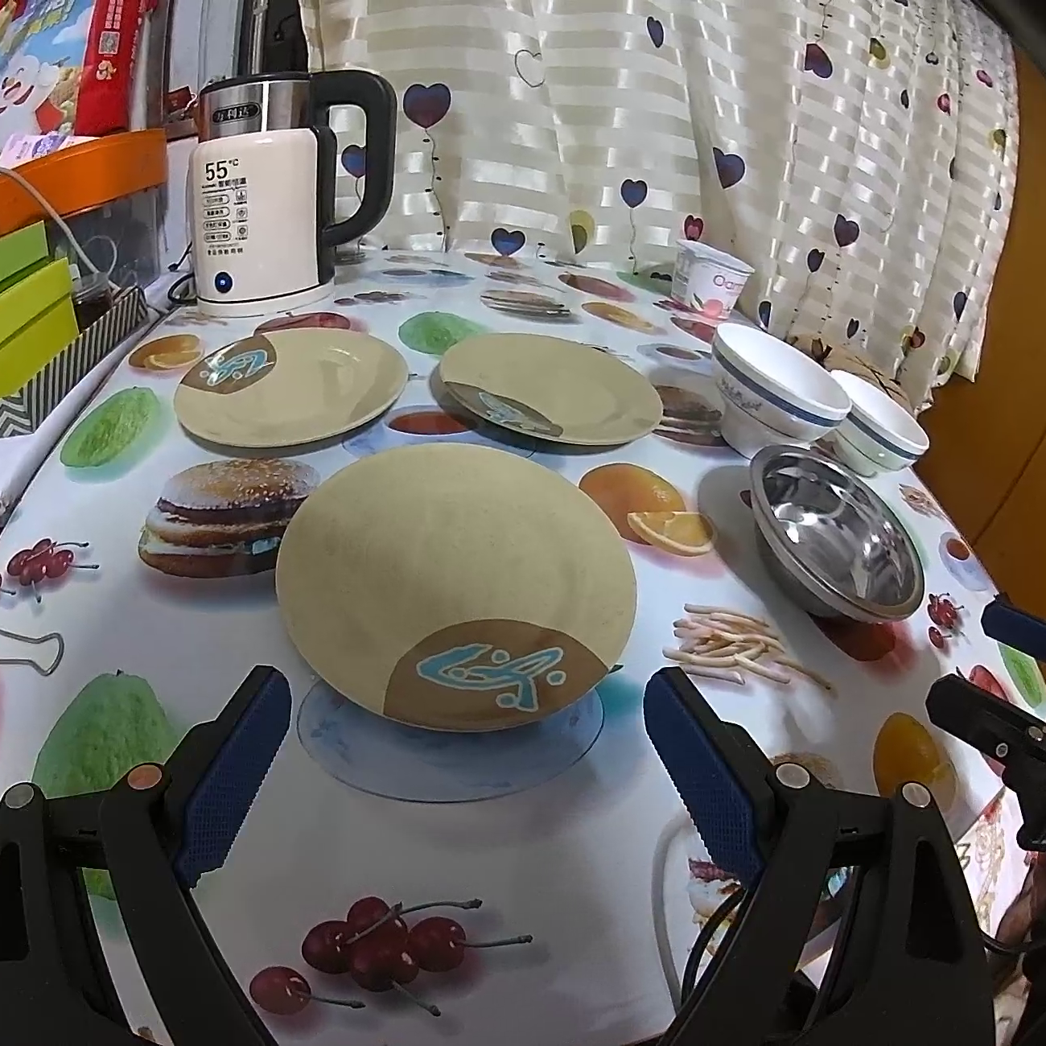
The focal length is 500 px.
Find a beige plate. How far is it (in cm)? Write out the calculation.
Position in the image: (455, 586)
Opposite edges: (277, 587), (635, 587)
Span in pixels = 635 - 277 = 358 px
Physical span ≈ 14.7 cm
Depth = focal length · physical span / span in pixels = 500 · 14.7 / 358 = 20.5 cm
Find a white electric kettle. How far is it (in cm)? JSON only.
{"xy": [262, 168], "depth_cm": 30.3}
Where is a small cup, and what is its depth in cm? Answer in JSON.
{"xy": [709, 281], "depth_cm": 51.1}
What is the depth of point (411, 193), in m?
0.534
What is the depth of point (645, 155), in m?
0.498
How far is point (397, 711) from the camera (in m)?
0.155
